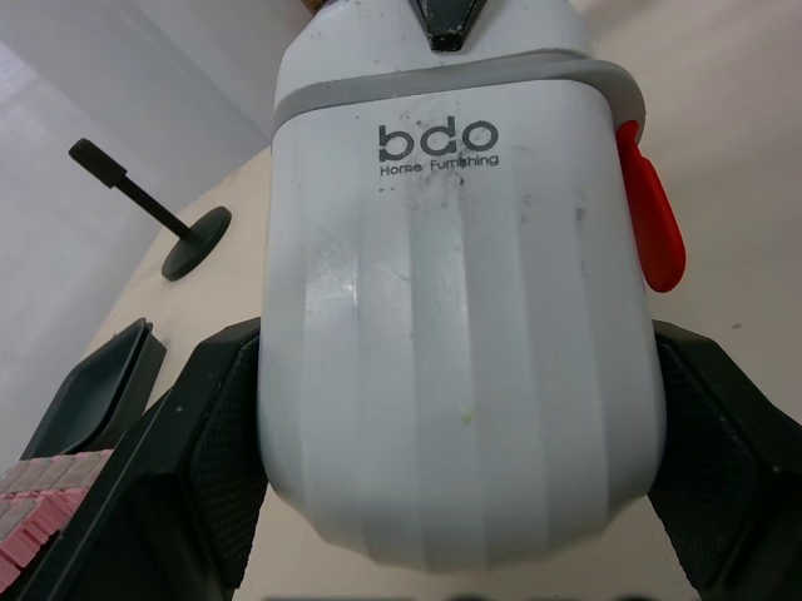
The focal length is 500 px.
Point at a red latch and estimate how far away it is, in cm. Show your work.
Pixel: (652, 224)
Opposite edges: (629, 121), (671, 289)
Size in pixels = sqrt((671 - 629)^2 + (289 - 121)^2) = 173 px
True size ≈ 3.2 cm
Distance from the camera = focal length * true size / size in pixels = 500 * 3.2 / 173 = 9.2 cm
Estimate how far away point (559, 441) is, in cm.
6.3
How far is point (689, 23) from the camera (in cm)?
25.0
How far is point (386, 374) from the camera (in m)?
0.067
